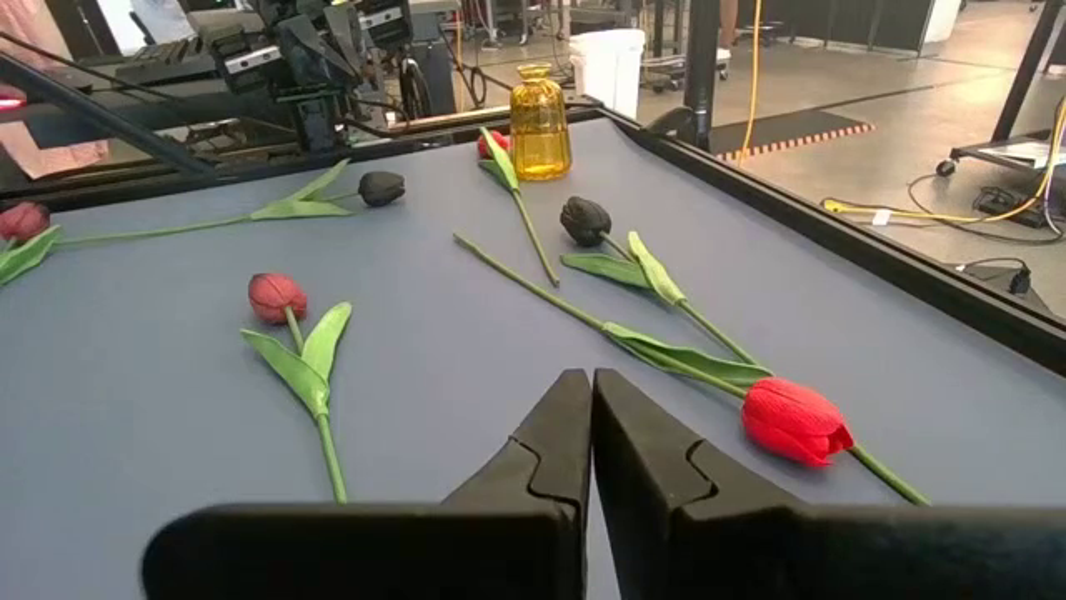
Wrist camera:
If the camera image is displayed rotated a half-turn, which side, left or right, would the red tulip at (793,422) be on relative to the leaf at (308,385)?
left

Which side of the leaf at (308,385), right or left as the camera sees it, would you poke so that it slides farther from the thin green tulip stem at (871,464)?
right

